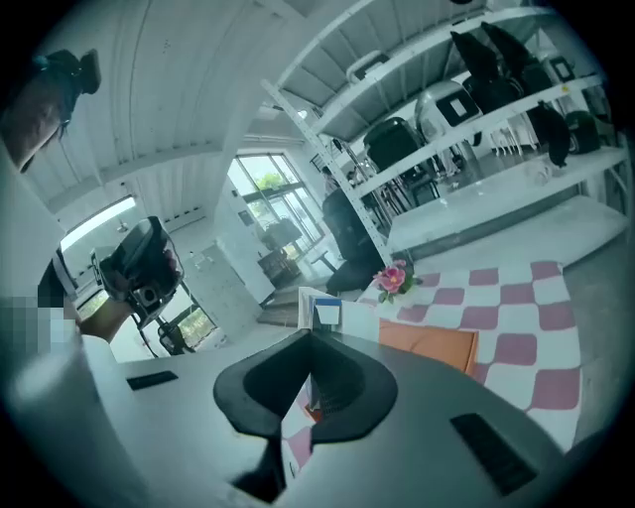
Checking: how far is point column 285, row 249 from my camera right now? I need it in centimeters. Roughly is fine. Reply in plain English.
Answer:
The distance from the camera to point column 285, row 249 is 421 cm.
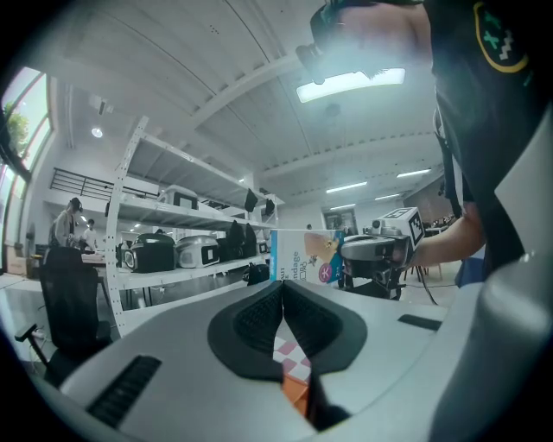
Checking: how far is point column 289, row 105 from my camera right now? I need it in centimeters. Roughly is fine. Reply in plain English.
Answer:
The distance from the camera to point column 289, row 105 is 147 cm.
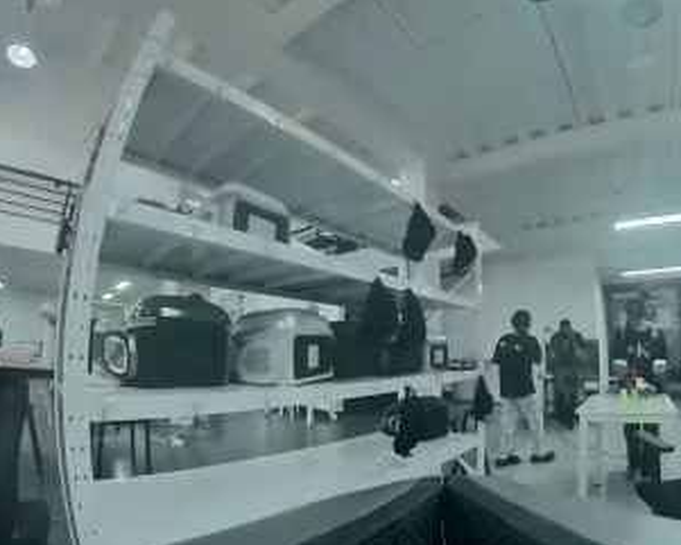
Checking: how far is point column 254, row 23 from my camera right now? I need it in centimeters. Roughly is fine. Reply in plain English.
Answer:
The distance from the camera to point column 254, row 23 is 173 cm.
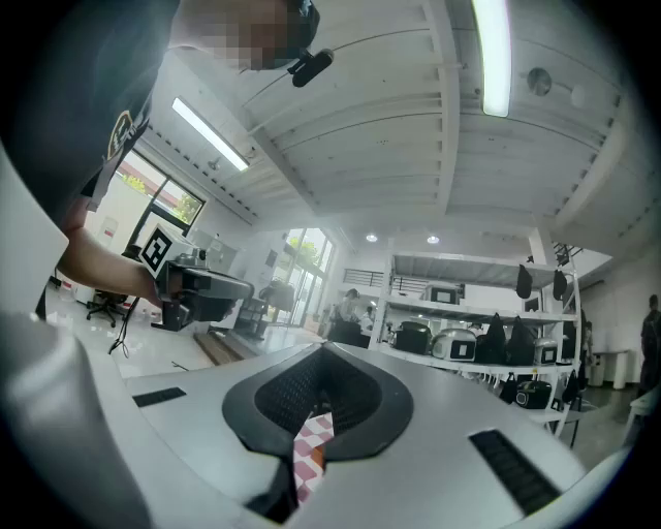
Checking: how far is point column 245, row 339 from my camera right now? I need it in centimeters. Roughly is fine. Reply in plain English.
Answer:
The distance from the camera to point column 245, row 339 is 267 cm.
